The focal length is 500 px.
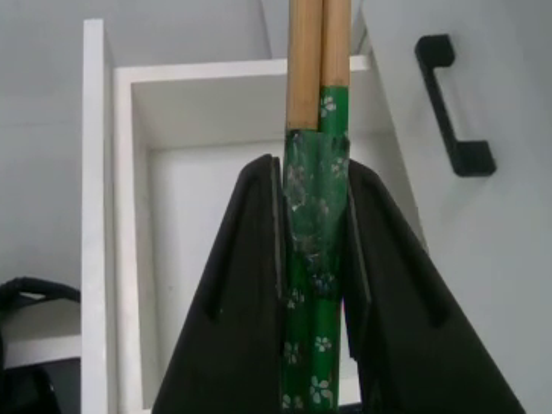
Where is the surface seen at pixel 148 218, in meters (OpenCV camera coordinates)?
(-0.137, 0.011, 0.529)

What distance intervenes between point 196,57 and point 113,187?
0.703 metres

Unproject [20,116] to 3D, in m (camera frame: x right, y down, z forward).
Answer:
(-0.525, -0.186, 1.000)

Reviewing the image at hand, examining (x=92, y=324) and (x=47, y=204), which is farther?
(x=47, y=204)

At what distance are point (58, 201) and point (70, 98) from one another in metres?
0.230

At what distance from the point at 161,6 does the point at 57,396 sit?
834 mm

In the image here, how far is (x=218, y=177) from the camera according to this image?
0.576 m

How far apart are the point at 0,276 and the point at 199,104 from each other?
1.983 feet

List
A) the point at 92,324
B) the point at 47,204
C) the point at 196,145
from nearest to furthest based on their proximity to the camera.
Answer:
the point at 92,324
the point at 196,145
the point at 47,204

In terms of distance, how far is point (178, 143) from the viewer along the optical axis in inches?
23.00

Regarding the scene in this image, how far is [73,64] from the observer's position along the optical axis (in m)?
1.049

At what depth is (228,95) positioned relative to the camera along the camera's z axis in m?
0.512

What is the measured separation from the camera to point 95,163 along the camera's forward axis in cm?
39.5

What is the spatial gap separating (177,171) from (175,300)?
0.151 metres

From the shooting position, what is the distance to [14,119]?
0.997 meters

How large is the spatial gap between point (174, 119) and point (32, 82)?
0.654 meters

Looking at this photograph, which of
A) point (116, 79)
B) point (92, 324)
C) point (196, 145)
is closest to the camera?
point (92, 324)

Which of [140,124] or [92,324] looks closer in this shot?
[92,324]

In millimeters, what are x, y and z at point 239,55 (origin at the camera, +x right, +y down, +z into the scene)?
(-81, -331, 1068)

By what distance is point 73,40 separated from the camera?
1.071m

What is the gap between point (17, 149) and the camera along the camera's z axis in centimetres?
97.5

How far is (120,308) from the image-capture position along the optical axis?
398mm

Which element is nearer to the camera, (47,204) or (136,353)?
(136,353)
